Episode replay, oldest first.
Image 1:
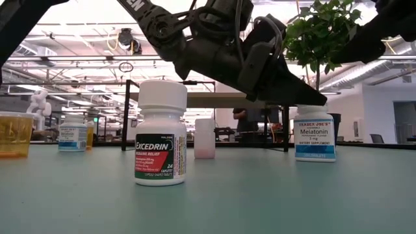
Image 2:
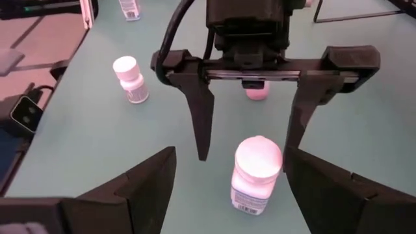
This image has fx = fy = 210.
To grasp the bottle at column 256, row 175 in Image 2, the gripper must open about 4cm.
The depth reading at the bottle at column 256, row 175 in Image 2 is 16cm.
